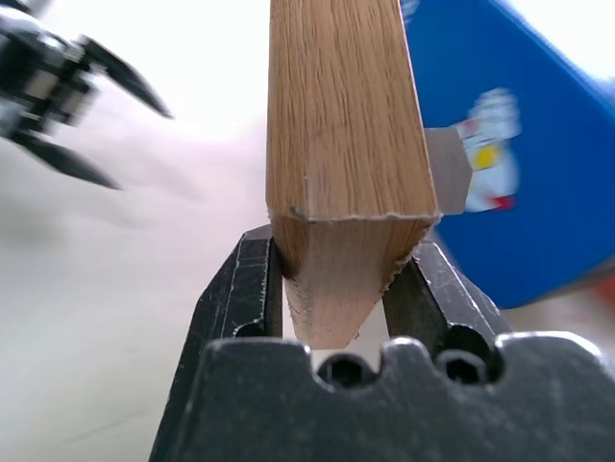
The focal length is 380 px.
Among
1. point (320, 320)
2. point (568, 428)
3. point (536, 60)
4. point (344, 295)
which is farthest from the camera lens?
point (536, 60)

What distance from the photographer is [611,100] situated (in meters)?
0.232

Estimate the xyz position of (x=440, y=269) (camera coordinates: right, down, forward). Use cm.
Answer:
(2.7, 0.8, 7.4)

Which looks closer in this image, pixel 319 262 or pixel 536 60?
pixel 319 262

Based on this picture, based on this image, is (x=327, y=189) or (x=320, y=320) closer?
(x=327, y=189)

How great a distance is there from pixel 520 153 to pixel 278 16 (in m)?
0.260

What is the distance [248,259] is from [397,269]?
1.17 inches

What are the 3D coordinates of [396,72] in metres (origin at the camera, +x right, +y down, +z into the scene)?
(0.019, -0.031, 0.075)

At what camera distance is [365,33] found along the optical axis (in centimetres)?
7.9

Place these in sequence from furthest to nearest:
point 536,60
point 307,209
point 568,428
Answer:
1. point 536,60
2. point 307,209
3. point 568,428

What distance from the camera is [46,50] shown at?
0.222 meters

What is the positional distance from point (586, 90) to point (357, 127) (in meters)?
0.250

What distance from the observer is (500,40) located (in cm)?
28.4

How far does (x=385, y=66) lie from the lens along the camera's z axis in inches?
2.96

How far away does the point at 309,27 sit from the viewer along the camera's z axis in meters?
0.079

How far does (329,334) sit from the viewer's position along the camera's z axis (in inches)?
5.31

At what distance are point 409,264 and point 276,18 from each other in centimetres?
6.0

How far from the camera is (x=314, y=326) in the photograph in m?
0.124

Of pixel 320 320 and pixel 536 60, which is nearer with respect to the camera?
pixel 320 320

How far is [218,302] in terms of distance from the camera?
6.8 cm

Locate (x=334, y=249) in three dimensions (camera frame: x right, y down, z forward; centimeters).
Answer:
(0.6, 0.3, 6.9)

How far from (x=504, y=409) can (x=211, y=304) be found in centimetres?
4.7
